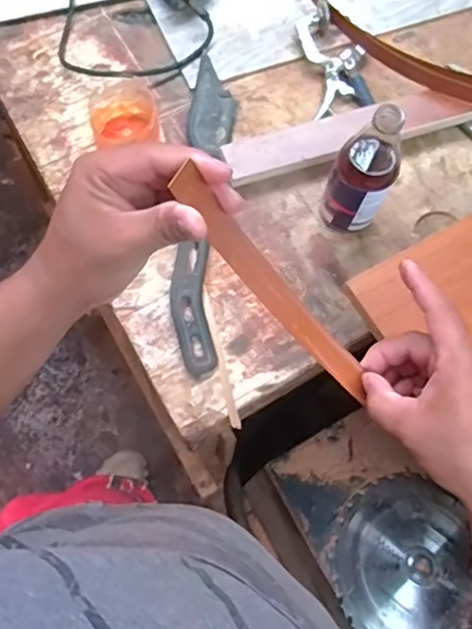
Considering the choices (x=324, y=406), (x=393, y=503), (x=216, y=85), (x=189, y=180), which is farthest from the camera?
(x=324, y=406)

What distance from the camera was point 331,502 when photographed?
0.828 meters

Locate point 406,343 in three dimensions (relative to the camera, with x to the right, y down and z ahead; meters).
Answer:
(0.118, 0.020, 0.397)

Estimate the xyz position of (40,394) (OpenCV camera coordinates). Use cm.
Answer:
(-48.1, 19.6, 138.9)

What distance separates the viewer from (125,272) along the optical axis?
0.329m

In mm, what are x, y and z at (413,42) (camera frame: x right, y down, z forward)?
(235, -360, 742)

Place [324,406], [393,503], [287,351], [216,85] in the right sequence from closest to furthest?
[287,351]
[216,85]
[393,503]
[324,406]

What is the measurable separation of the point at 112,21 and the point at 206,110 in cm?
19.9

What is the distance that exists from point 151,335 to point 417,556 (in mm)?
510

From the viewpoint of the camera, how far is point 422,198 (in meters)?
0.658

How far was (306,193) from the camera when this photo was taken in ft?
2.140

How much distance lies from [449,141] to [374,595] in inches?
23.86

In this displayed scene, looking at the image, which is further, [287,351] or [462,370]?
[287,351]

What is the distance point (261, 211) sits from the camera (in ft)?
2.096

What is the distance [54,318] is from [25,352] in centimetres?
2.9

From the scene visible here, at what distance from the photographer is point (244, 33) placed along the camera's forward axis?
2.378 ft

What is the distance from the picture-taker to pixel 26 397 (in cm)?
138.4

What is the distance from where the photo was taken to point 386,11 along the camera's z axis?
2.454ft

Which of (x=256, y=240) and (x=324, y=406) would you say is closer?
(x=256, y=240)

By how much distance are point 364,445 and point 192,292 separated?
42.1cm

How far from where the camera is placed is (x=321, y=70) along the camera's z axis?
0.706 metres

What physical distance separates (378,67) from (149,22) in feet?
0.998
